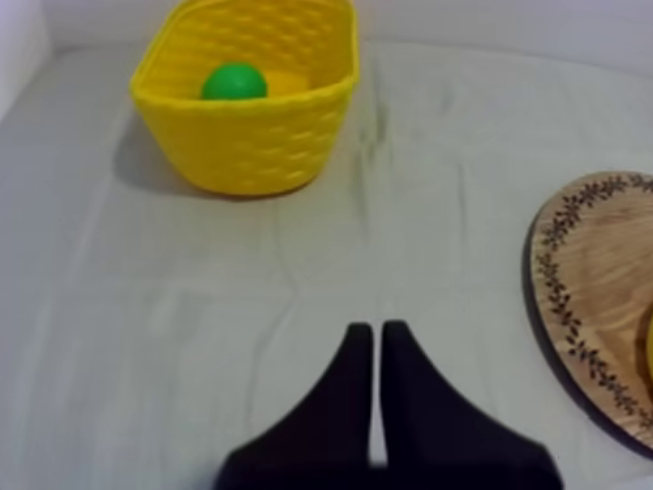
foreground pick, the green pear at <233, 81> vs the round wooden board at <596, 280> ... The round wooden board.
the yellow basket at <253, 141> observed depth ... 398 millimetres.
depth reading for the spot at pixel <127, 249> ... 430 millimetres.
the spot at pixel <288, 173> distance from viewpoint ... 442 millimetres.
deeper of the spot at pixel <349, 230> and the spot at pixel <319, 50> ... The spot at pixel <319, 50>.
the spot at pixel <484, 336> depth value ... 379 millimetres.
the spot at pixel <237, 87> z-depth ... 479 millimetres.
